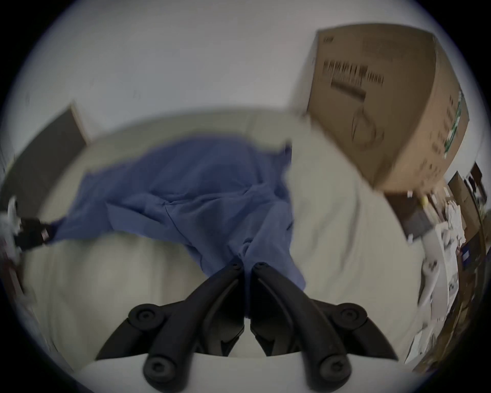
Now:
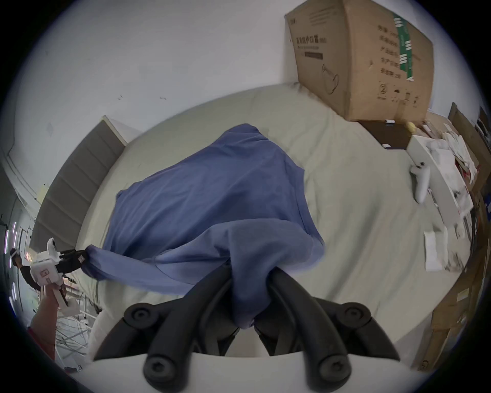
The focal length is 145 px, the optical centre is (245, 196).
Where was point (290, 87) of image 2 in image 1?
[299, 118]
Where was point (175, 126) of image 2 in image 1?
[137, 138]
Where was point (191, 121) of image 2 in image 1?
[157, 137]
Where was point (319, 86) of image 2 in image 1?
[342, 129]
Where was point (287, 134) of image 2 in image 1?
[307, 218]
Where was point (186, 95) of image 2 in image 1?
[164, 96]
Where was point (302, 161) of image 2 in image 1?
[330, 288]
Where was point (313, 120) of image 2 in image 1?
[341, 191]
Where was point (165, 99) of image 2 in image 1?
[138, 95]
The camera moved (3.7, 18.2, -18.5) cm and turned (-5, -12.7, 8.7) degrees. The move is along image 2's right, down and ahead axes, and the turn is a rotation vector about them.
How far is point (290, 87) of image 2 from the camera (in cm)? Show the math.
Match in image 1: (299, 118)
Lens distortion: too large to triangulate
Estimated depth ≈ 66.3 cm
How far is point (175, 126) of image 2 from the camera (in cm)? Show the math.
Match in image 1: (137, 138)
Lens distortion: too large to triangulate
Estimated depth ≈ 69.5 cm
